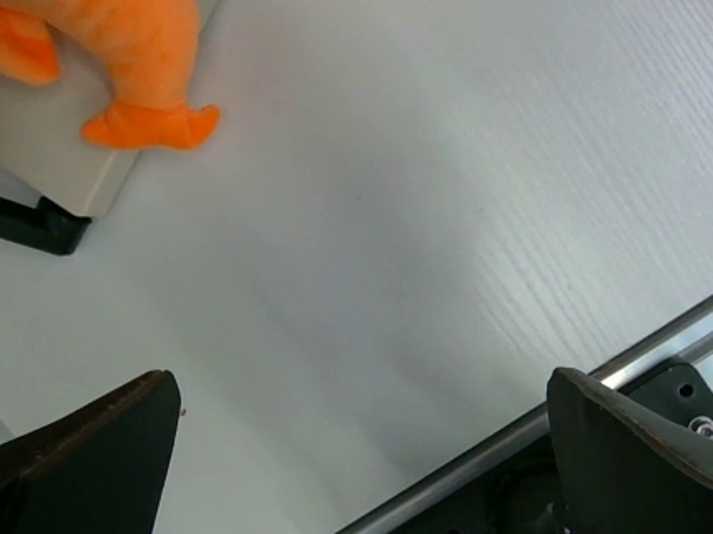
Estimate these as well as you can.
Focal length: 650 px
- hand lateral shift for the orange fish @ (65, 4) (centimetres): left 11.4
- TCP to the orange fish @ (65, 4) along tool axis (centimetres): 16.4
